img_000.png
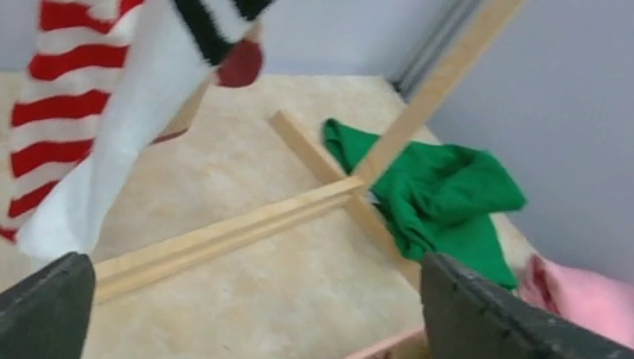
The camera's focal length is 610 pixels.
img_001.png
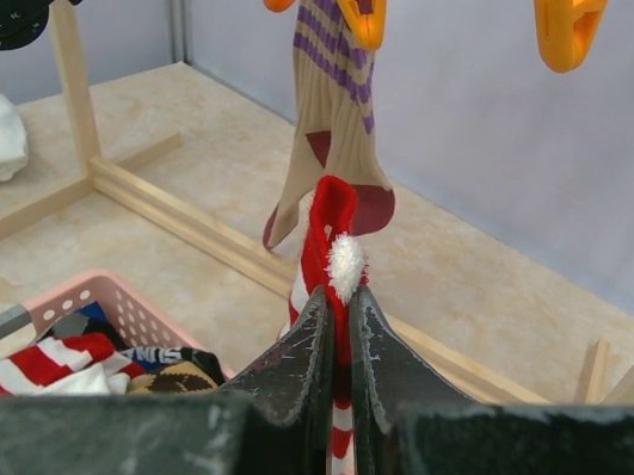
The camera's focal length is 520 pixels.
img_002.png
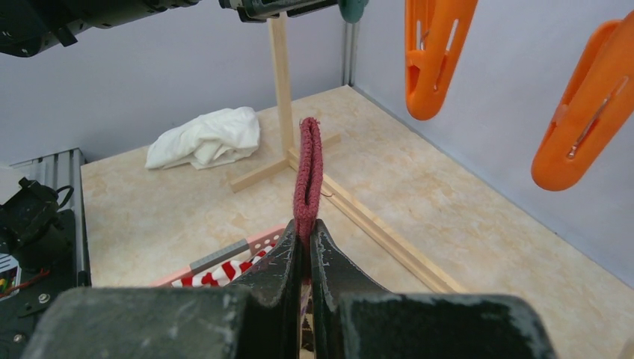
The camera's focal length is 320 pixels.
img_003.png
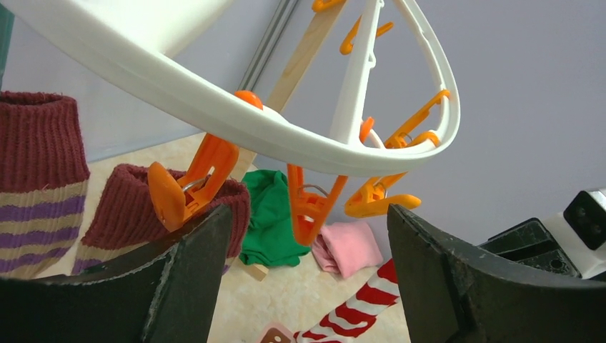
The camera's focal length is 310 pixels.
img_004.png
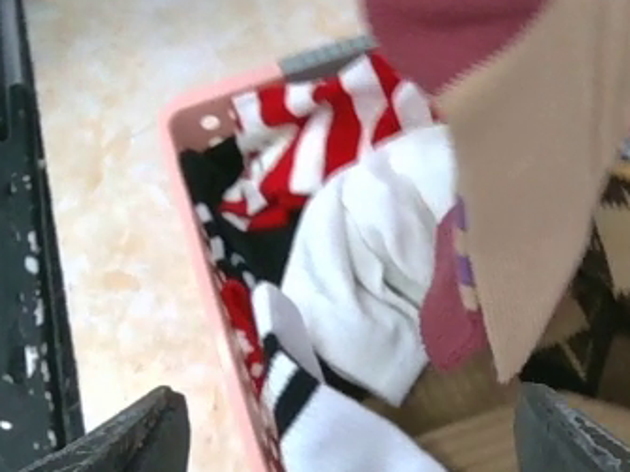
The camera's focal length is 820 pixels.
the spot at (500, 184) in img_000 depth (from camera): 70.3 centimetres
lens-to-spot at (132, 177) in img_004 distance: 49.1 centimetres
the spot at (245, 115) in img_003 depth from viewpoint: 9.1 centimetres
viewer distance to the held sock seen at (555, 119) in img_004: 20.1 centimetres
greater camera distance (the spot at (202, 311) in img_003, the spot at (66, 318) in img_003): the spot at (202, 311) in img_003
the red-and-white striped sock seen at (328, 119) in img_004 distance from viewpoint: 37.5 centimetres
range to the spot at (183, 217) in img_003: 12.0 centimetres
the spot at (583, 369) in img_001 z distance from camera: 51.6 centimetres
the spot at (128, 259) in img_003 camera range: 8.2 centimetres
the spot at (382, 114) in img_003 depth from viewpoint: 72.7 centimetres
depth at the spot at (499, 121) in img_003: 63.2 centimetres
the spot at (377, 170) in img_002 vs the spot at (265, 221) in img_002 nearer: the spot at (265, 221) in img_002
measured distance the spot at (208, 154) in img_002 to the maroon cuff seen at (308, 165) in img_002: 57.6 centimetres
